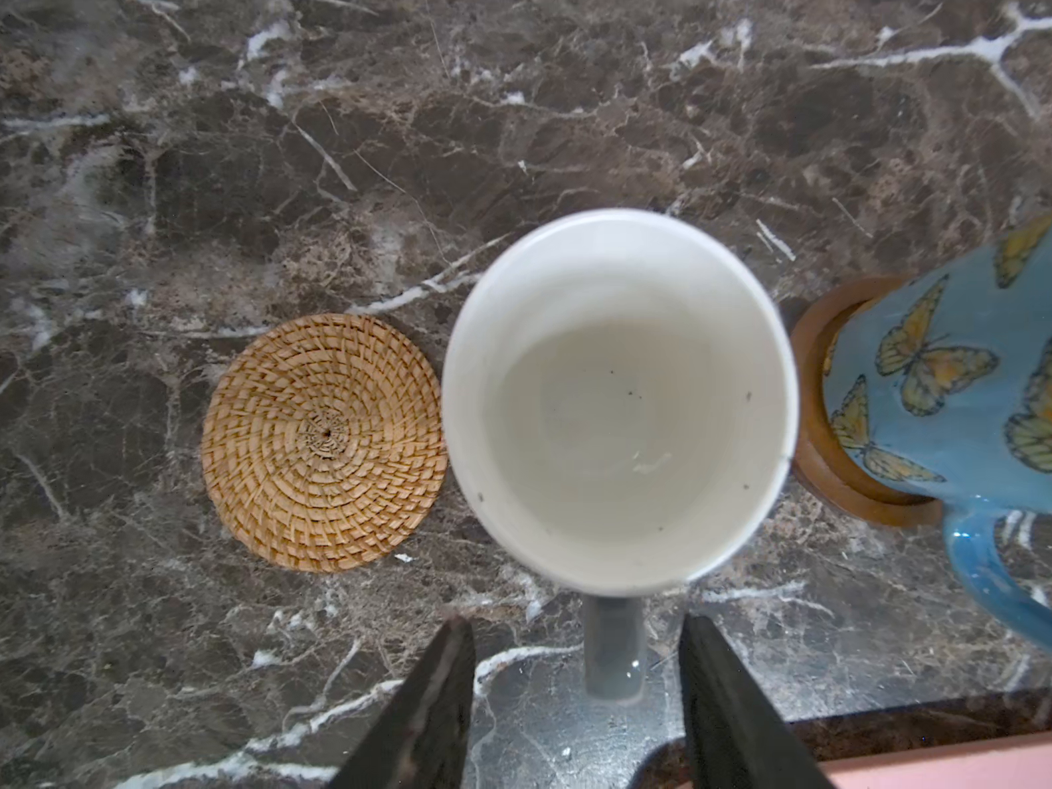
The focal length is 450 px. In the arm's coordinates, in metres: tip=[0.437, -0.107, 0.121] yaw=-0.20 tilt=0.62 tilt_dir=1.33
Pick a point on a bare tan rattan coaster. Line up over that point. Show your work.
Bare tan rattan coaster: pixel (323, 441)
Where the gripper would land: (565, 553)
Gap right in the picture ≈ -0.108 m
Gap up in the picture ≈ 0.048 m
Picture right, in the arm's axes = (cos(yaw), sin(yaw)) = (cos(-0.20), sin(-0.20)) = (0.980, -0.199)
Picture up, in the arm's axes = (-sin(yaw), cos(yaw)) = (0.199, 0.980)
Move = gap right * picture right + gap up * picture up = -0.108 * (0.980, -0.199) + 0.048 * (0.199, 0.980) = (-0.096, 0.069) m
Target = tip + move = (0.437, -0.107) + (-0.096, 0.069) = (0.341, -0.038) m
Length of the move = sqrt((-0.096)^2 + 0.069^2) = 0.118 m
Lined up before moving (within 0.02 m)? 0.118 >= 0.02, so no
